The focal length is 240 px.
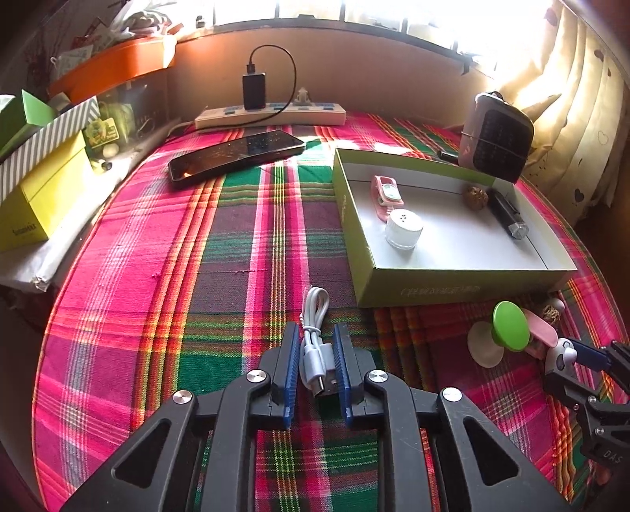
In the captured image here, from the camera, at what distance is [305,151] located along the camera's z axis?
27.3 centimetres

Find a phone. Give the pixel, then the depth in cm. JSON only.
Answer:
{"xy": [236, 158], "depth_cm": 23.4}

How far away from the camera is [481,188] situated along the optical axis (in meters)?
0.230

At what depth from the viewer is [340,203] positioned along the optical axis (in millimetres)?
186

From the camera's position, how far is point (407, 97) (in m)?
0.434

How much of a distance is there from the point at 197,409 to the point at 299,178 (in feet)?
0.703

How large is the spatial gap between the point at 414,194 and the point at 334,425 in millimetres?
217

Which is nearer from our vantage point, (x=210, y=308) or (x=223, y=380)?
(x=223, y=380)

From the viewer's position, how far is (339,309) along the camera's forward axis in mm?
141

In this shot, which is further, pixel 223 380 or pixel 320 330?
pixel 320 330

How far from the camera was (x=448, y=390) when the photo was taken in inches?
2.62

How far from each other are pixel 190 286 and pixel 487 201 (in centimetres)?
29.1

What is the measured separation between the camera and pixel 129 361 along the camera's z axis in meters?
0.106

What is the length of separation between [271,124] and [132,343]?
36.6 cm

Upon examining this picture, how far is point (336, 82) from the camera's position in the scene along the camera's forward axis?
417 mm

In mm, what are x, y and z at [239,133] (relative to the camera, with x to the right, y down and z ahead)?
(-117, -208, 323)

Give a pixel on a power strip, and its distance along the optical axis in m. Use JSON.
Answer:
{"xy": [308, 117], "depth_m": 0.343}

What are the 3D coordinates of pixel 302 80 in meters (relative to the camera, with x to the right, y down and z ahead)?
(-0.027, -0.405, 0.411)

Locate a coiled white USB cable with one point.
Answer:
(314, 347)

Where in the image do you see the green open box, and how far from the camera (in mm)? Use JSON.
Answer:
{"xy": [417, 294], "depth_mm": 129}

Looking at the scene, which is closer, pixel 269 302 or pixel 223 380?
pixel 223 380
